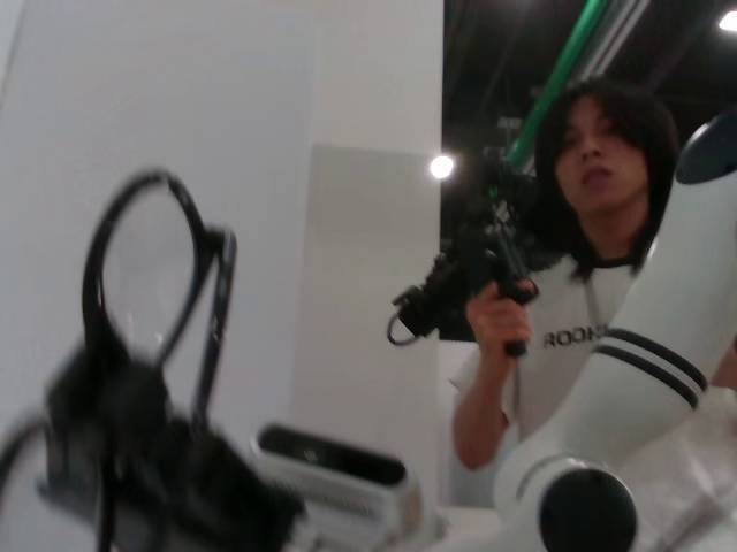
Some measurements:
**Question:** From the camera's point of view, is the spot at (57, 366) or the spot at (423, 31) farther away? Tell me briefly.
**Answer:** The spot at (423, 31) is farther.

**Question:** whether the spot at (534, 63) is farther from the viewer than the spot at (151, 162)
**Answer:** yes

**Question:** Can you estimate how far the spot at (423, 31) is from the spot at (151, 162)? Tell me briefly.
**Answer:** roughly 1.66 metres

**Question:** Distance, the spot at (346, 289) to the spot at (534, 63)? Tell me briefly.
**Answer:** The distance is about 3.34 metres.

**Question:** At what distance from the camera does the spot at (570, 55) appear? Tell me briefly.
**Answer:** It's 3.79 metres away.

